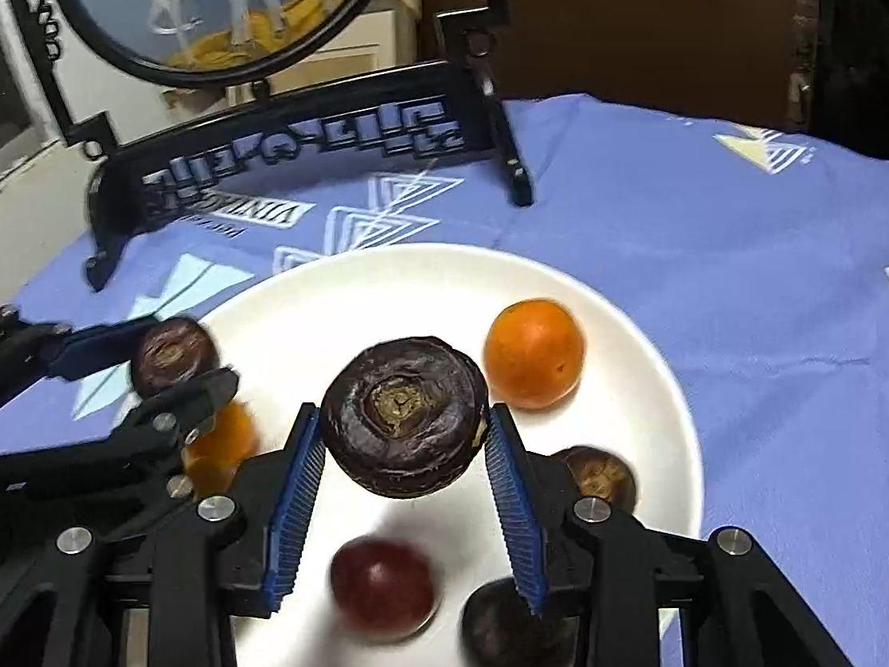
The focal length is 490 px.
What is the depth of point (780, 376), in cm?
18.8
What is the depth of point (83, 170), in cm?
109.2
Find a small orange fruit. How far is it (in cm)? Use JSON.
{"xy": [532, 355], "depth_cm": 18.7}
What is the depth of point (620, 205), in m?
0.32
